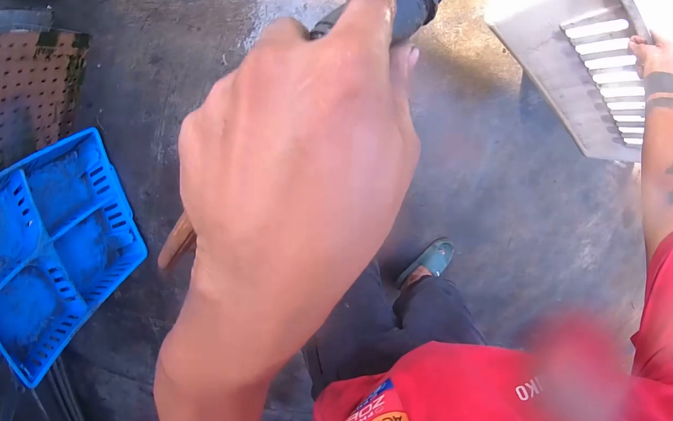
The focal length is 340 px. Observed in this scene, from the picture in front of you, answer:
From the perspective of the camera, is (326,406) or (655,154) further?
(326,406)

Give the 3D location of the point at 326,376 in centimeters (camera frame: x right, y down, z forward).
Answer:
(-2.5, 27.7, 51.5)

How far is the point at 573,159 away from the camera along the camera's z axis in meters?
1.117

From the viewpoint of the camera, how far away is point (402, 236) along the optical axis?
115.8 cm

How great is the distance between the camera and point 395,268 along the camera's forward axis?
120.0cm

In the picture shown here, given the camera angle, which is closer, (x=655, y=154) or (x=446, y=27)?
(x=655, y=154)

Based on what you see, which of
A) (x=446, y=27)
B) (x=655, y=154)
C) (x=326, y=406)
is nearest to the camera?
(x=655, y=154)

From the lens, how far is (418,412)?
0.239 meters

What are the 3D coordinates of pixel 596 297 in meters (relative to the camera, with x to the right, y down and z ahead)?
(1.482, 0.512, 1.457)

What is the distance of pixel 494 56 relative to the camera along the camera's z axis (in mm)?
927

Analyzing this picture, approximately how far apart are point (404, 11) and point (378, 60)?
6.1 centimetres

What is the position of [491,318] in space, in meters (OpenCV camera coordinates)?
(0.694, 0.497, 1.354)

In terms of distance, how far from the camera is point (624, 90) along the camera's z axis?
43.2cm

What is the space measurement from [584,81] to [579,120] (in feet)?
0.452

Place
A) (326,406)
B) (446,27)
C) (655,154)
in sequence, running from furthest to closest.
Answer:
(446,27) > (326,406) > (655,154)

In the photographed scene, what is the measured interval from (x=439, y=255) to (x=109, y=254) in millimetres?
1197

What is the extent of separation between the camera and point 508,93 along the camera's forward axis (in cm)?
97.9

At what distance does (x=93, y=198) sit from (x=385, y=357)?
3.430 feet

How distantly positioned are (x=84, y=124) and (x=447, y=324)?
1.229 m

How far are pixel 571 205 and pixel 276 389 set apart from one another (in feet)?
5.163

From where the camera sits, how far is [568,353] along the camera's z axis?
1.606 metres

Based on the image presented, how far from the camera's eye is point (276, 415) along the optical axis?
1.373 m
